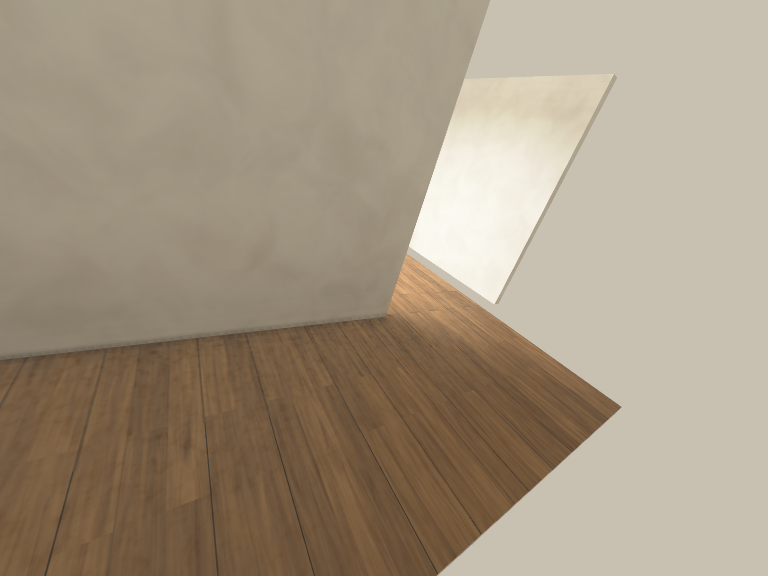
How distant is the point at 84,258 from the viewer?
1304 mm

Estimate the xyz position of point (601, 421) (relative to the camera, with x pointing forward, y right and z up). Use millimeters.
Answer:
(2167, 1698, -1042)

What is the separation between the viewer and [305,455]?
4.357 feet

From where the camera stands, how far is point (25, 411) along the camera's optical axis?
3.847 feet

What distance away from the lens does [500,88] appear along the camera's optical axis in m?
3.562

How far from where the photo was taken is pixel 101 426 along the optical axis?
3.939 feet

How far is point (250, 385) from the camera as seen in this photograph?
158.5 centimetres

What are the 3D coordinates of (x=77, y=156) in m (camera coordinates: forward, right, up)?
(1.134, -1.252, 0.537)

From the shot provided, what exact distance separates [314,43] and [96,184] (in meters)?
1.181

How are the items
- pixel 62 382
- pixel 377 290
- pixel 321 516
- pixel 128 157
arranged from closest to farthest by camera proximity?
pixel 321 516 < pixel 128 157 < pixel 62 382 < pixel 377 290

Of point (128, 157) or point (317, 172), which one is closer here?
point (128, 157)

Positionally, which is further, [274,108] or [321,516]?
[274,108]

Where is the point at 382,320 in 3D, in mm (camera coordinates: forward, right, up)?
(2590, -14, -303)

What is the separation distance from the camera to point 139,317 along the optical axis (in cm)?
155.2

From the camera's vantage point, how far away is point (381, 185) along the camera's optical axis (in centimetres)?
193.2

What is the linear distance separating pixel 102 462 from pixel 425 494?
1.358 m

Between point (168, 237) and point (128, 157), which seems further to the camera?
point (168, 237)

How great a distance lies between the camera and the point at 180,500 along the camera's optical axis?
105.6 centimetres

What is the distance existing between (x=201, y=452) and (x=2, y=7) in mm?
1709

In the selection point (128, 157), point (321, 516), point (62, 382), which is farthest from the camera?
point (62, 382)

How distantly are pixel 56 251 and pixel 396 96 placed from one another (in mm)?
1887

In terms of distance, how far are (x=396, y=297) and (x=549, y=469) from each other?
6.361ft

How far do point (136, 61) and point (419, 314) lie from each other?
2.532m
